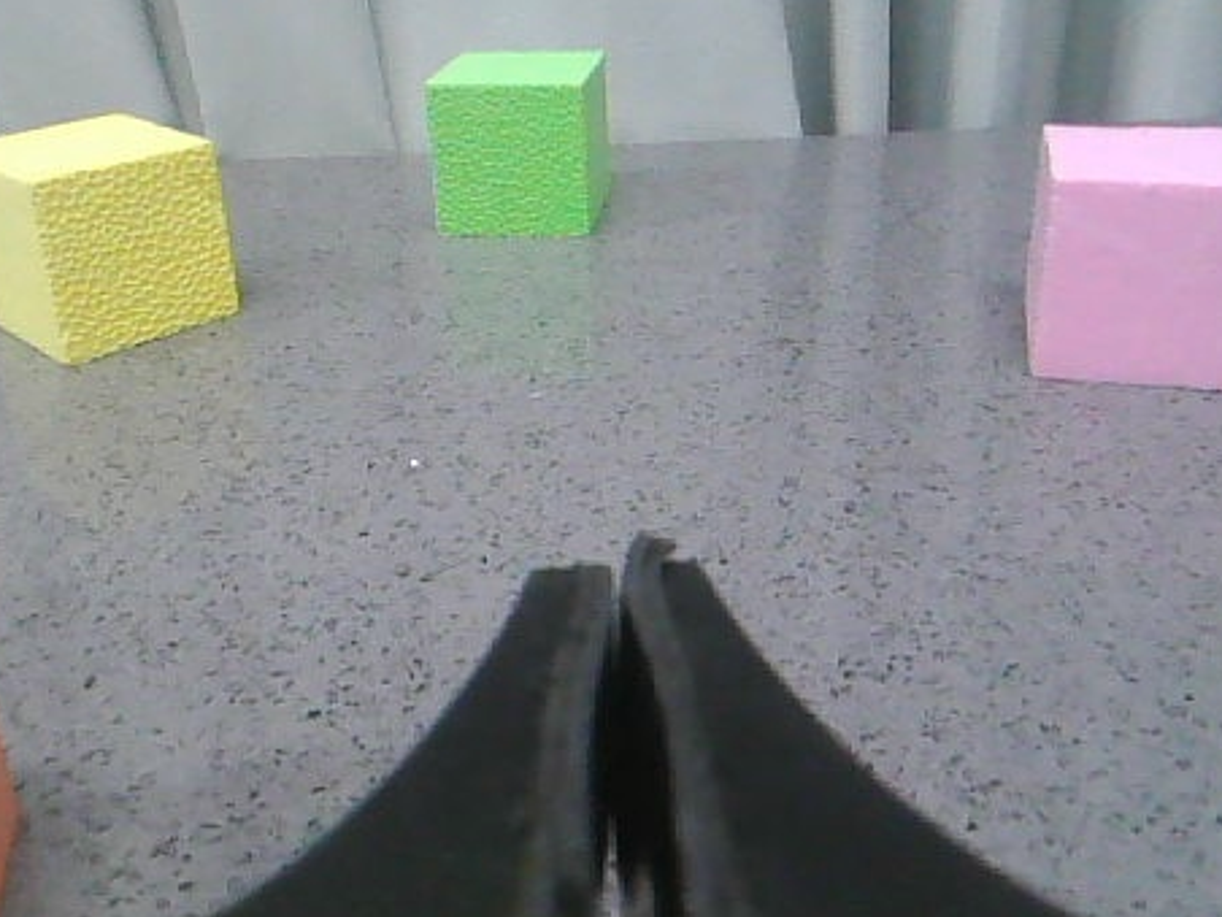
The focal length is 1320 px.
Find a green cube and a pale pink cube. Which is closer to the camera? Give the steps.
Green cube: pixel (517, 117), depth ≈ 49.4 cm
Pale pink cube: pixel (1166, 228), depth ≈ 35.4 cm
Compare the depths: 35.4 < 49.4
Answer: pale pink cube
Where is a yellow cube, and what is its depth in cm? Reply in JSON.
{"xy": [90, 215], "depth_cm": 40.2}
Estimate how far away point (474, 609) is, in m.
0.28
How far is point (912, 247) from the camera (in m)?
0.49
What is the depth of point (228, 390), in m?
0.39
